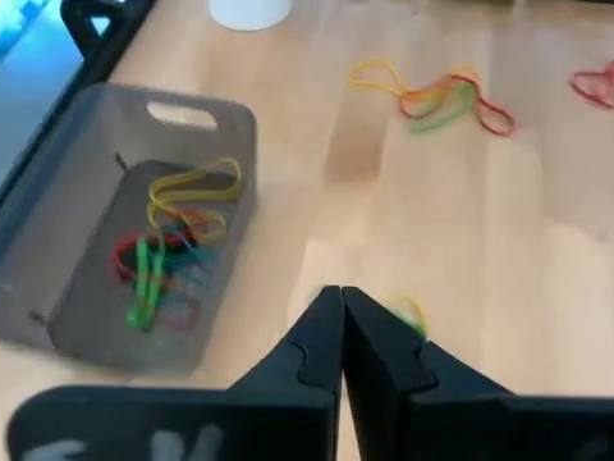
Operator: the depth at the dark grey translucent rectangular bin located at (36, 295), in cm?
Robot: 29.7 centimeters
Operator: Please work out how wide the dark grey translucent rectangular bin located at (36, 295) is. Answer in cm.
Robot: 15.6 centimeters
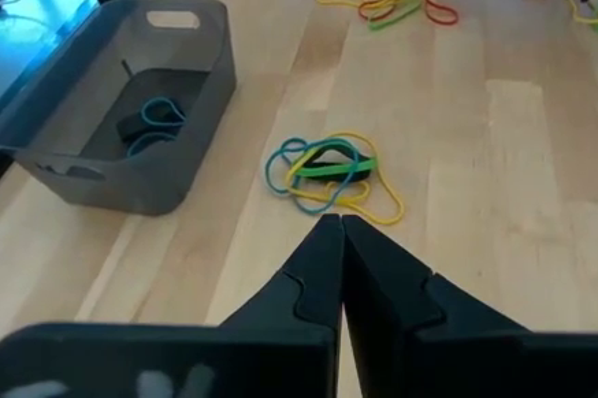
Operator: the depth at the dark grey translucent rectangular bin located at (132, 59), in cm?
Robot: 47.3 centimeters
